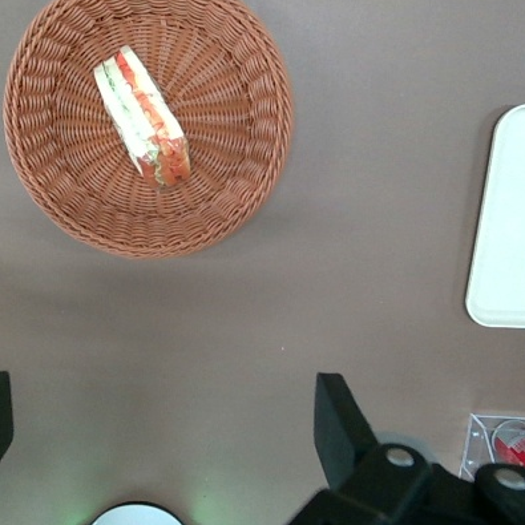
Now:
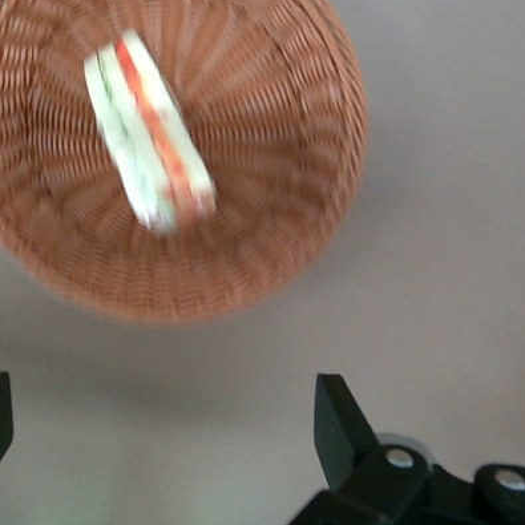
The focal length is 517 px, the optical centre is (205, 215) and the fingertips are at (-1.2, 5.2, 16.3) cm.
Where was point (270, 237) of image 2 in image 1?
[232, 192]
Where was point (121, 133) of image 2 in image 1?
[121, 108]
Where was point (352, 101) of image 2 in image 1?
[280, 85]
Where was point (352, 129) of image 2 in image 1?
[282, 105]
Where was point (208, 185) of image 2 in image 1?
[181, 135]
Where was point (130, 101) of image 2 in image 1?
[127, 88]
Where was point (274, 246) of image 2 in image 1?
[235, 197]
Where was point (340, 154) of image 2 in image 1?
[276, 125]
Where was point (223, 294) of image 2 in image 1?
[200, 233]
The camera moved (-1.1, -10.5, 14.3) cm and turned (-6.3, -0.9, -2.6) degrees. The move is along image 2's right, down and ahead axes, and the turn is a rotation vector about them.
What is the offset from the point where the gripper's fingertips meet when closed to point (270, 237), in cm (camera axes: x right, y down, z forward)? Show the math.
Match in image 1: (232, 192)
Lens distortion: small
Corrected for the turn = (232, 192) rotated by (6.3, 0.9, 2.6) degrees = (243, 136)
Disparity in y = 136 - 237 = -101 px
Pixels from centre = 136 - 215 = -79 px
Depth = (focal length * move down - pixels from centre * move ahead) / disparity = (517 * (-10.5) - (-79) * 14.3) / (-101) = (-5428.5 - (-1129.7)) / (-101) = -4298.8 / (-101) = 42.6 cm
Right of the camera = (x - centre x) * depth / focal length = (270 - 205) * 42.6 / 517 = 5.4 cm
Down from the camera = (y - centre y) * depth / focal length = (237 - 215) * 42.6 / 517 = 1.8 cm
From the fingertips = (right, down, depth) - fingertips = (5.4, 1.8, 42.6) - (-1.2, 5.2, 16.3) = (6.6, -3.4, 26.3) cm
Between the fingers? no
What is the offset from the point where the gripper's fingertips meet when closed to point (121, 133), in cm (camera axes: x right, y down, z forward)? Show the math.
Match in image 1: (121, 108)
Lens distortion: small
Corrected for the turn = (121, 108) rotated by (6.3, 0.9, 2.6) degrees = (133, 44)
Disparity in y = 44 - 133 = -89 px
Pixels from centre = 44 - 215 = -171 px
Depth = (focal length * move down - pixels from centre * move ahead) / disparity = (517 * (-10.5) - (-171) * 14.3) / (-89) = (-5428.5 - (-2445.3)) / (-89) = -2983.2 / (-89) = 33.5 cm
Right of the camera = (x - centre x) * depth / focal length = (121 - 205) * 33.5 / 517 = -5.4 cm
Down from the camera = (y - centre y) * depth / focal length = (133 - 215) * 33.5 / 517 = -5.3 cm
From the fingertips = (right, down, depth) - fingertips = (-5.4, -5.3, 33.5) - (-1.2, 5.2, 16.3) = (-4.2, -10.5, 17.2) cm
Between the fingers? no
